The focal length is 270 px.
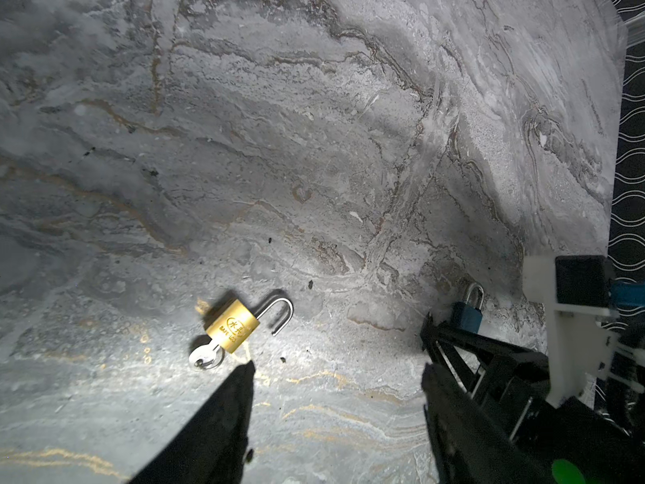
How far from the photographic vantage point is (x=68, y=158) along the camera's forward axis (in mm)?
141

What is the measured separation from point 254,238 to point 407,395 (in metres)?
0.205

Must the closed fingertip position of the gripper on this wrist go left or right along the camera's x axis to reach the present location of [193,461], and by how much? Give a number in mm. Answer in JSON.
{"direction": "left", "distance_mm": 33}

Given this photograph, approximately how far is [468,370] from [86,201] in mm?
298

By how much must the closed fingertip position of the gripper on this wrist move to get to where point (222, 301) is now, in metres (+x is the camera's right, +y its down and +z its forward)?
(-0.069, -0.010, 0.084)

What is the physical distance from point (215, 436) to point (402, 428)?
0.246 metres

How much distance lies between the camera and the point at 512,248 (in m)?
0.333

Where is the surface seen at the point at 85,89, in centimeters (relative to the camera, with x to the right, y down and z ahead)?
(-12.0, -7.3, 14.2)

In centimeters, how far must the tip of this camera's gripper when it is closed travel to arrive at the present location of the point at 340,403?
15.2

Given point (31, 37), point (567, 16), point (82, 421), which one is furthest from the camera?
point (567, 16)

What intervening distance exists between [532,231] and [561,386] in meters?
0.250

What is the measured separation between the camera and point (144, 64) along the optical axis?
15.1 cm

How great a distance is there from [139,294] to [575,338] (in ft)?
0.895

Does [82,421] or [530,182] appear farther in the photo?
[530,182]

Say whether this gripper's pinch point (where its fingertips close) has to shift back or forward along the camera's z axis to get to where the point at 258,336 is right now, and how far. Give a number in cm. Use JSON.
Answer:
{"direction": "forward", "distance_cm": 9.6}

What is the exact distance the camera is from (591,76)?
1.368 ft

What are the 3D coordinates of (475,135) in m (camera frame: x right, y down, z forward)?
(0.172, -0.112, 0.285)

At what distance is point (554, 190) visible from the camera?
1.231 ft

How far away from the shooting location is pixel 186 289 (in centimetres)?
17.0

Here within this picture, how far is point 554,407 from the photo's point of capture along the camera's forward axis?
169mm

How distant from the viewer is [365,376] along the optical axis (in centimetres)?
23.7

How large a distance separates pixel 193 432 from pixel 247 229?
126mm

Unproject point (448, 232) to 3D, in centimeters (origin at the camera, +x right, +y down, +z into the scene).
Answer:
(13.2, -1.0, 27.5)

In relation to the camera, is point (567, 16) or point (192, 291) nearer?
point (192, 291)

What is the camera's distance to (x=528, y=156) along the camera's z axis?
1.106 ft

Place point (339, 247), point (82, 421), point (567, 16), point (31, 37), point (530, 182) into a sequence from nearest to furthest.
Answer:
point (31, 37) < point (82, 421) < point (339, 247) < point (530, 182) < point (567, 16)

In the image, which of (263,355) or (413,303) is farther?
(413,303)
